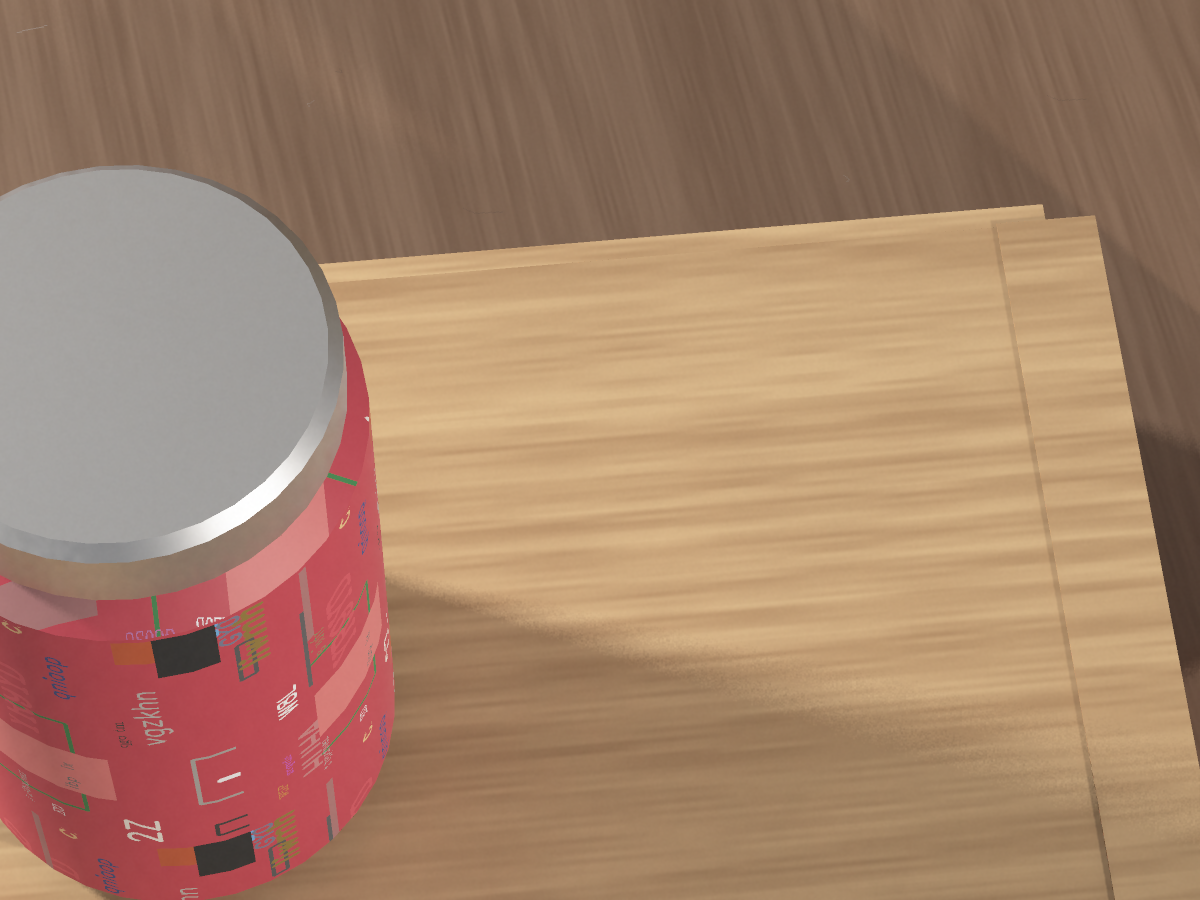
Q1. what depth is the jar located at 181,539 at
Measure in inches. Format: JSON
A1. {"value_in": 21.4}

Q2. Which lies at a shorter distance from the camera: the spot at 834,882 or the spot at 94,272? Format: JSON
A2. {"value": "spot at 94,272"}

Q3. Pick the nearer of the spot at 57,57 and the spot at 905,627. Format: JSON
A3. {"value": "spot at 905,627"}

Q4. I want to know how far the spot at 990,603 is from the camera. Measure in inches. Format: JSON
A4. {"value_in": 26.5}

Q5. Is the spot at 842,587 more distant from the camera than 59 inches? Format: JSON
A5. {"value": false}

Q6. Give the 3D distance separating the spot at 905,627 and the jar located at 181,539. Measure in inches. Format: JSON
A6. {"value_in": 6.6}

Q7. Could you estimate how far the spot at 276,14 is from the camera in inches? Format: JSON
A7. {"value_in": 40.6}

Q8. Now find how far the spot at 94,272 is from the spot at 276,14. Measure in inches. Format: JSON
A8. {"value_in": 18.8}

